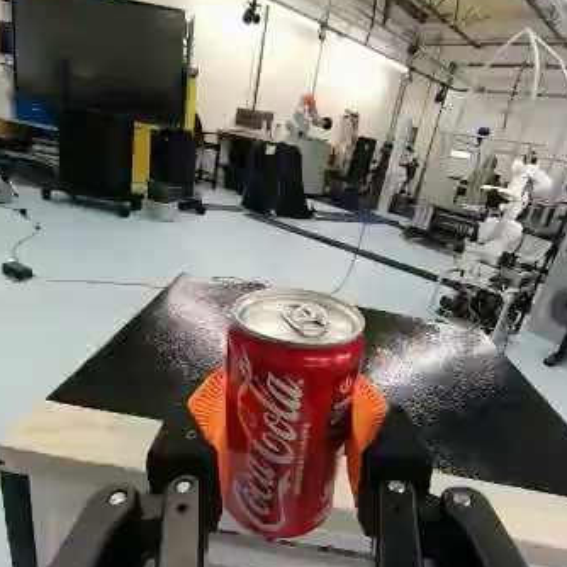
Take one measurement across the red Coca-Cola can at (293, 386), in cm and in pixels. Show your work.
Real size ≈ 11.9 cm
Opposite edges: (289, 536), (297, 290)
Apparent size = √((297 - 289)² + (536 - 290)²) = 246 px
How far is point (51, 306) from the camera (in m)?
2.10
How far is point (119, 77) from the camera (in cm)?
346.5
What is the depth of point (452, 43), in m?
7.48
